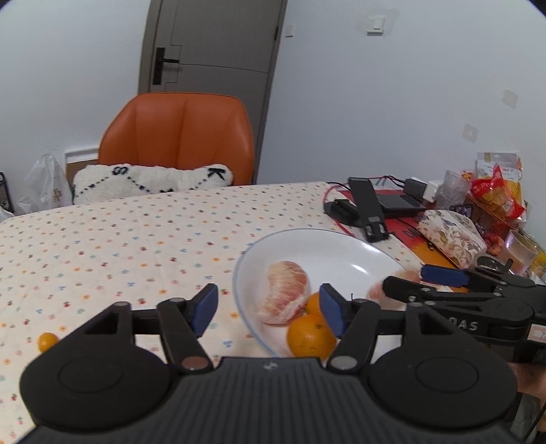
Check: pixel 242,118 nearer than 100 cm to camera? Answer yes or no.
Yes
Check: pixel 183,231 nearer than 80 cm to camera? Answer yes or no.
Yes
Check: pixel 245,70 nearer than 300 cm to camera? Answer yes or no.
Yes
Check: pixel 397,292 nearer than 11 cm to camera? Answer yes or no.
No
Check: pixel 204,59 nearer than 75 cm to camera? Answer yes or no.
No
